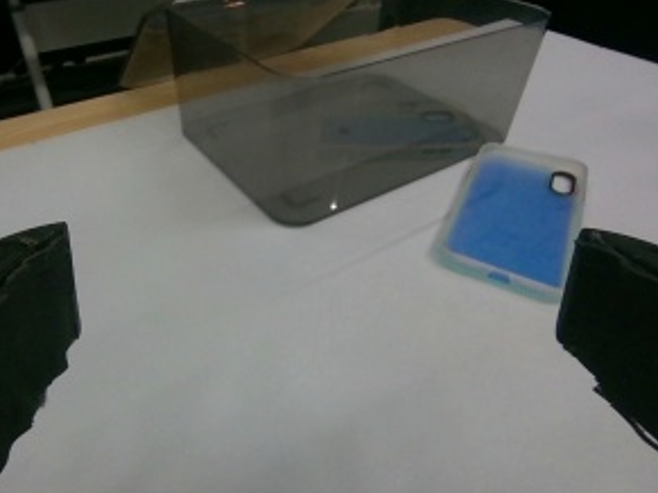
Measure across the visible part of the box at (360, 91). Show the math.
Real size ≈ 25.7 cm
Opposite edges: (181, 117), (531, 68)
Apparent size = √((531 - 181)² + (117 - 68)²) = 353 px
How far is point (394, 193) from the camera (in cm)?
34.1
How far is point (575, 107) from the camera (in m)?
0.448
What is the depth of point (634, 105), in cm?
45.4
